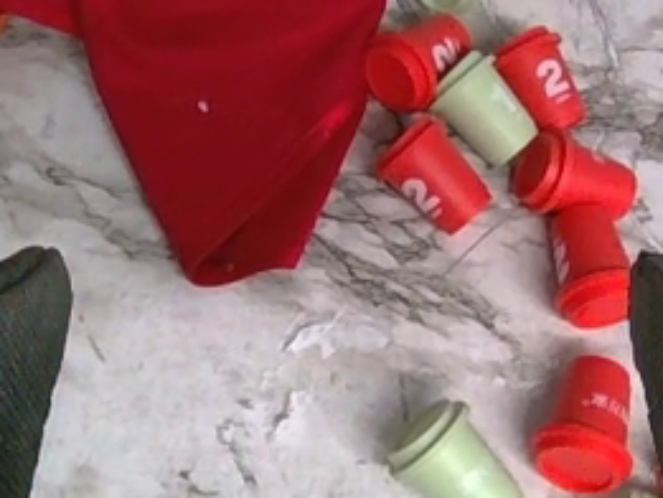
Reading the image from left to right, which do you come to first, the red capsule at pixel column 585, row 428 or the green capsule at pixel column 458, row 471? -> the green capsule
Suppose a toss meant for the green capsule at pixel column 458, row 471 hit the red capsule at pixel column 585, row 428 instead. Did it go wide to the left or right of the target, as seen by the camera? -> right
